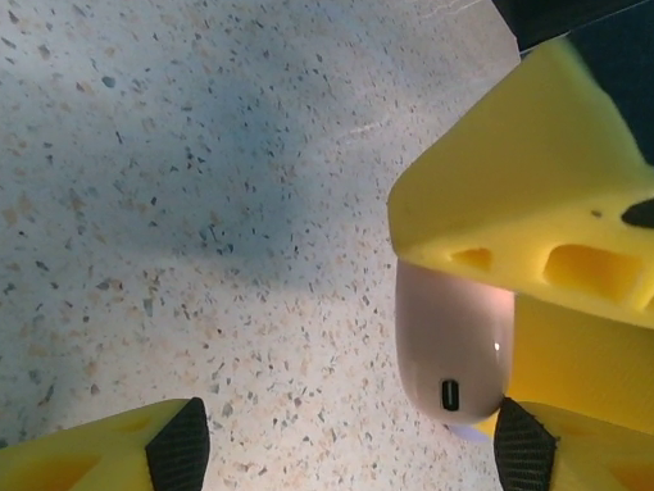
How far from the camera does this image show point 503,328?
0.264 ft

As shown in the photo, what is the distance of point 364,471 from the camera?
177 millimetres

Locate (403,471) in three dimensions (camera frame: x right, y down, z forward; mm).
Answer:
(30, 90, 197)

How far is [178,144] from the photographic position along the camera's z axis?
0.462 feet

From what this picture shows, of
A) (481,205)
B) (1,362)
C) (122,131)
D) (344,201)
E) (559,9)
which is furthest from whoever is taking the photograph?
(559,9)

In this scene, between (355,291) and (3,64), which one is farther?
(355,291)

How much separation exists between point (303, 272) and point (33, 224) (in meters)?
0.088

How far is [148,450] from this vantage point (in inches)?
2.89

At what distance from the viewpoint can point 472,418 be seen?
87 mm

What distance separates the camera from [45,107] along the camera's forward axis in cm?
11.2

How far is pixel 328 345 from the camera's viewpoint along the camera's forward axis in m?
0.176

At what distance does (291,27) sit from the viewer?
203 mm

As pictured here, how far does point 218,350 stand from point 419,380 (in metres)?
0.069

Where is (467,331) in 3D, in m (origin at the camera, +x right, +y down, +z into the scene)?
(0.023, 0.014, 0.079)

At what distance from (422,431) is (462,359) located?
0.151 m

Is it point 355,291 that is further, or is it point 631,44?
point 355,291

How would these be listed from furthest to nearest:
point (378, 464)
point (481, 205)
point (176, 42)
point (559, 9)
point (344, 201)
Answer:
point (559, 9) > point (344, 201) > point (378, 464) > point (176, 42) > point (481, 205)

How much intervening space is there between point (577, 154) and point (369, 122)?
18.9 centimetres

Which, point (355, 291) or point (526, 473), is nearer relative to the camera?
point (526, 473)

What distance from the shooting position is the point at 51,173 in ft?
0.360

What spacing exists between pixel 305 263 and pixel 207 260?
0.045m

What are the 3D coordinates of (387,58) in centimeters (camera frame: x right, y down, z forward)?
(3.5, -10.6, 28.0)

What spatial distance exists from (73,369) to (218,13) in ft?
0.402
